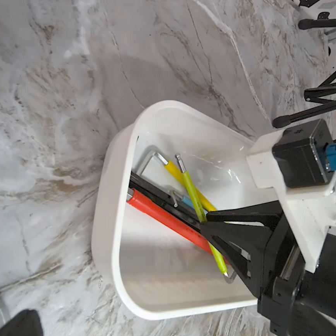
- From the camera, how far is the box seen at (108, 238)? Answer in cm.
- ~17.9 centimeters
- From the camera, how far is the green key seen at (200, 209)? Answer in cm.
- ~28.7 centimeters
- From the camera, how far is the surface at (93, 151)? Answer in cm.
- ~23.3 centimeters
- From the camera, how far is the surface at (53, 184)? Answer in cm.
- ~21.0 centimeters
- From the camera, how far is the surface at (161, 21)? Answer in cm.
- ~29.2 centimeters
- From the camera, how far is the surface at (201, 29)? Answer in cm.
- ~33.6 centimeters
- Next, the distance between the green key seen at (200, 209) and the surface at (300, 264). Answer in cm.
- ~12.0 centimeters
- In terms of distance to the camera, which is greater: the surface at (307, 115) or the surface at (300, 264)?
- The surface at (307, 115)
